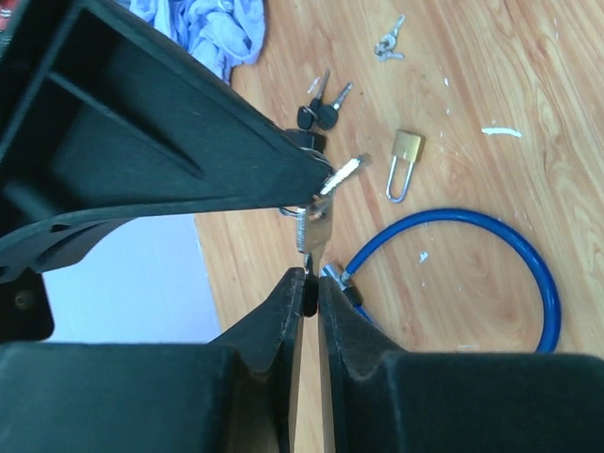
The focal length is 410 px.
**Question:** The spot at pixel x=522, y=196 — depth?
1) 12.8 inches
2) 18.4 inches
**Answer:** 1)

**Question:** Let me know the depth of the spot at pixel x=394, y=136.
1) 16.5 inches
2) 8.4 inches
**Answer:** 1)

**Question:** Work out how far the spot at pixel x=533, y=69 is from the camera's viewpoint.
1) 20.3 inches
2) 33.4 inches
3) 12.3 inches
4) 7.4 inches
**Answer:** 3)

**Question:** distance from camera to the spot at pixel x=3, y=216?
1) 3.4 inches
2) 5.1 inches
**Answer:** 2)

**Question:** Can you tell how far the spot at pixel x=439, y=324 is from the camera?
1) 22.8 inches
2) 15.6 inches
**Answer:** 2)

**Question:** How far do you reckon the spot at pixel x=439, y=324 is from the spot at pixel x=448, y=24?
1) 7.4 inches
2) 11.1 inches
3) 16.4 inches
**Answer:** 2)

